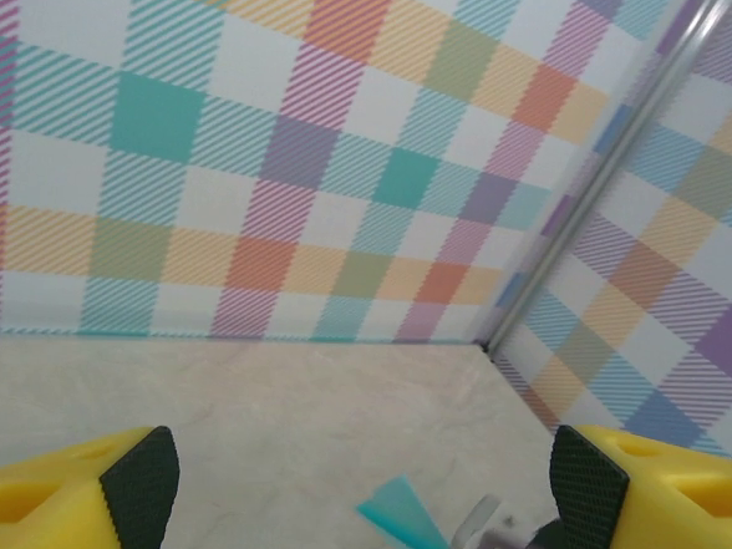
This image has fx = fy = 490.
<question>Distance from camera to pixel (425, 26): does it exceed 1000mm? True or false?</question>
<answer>False</answer>
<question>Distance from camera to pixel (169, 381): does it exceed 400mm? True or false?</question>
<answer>True</answer>
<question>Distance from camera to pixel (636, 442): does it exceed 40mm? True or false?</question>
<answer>True</answer>
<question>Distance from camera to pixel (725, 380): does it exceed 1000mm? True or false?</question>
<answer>False</answer>
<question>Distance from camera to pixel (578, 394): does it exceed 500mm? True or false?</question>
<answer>True</answer>
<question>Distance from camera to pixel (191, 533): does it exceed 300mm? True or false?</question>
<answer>True</answer>
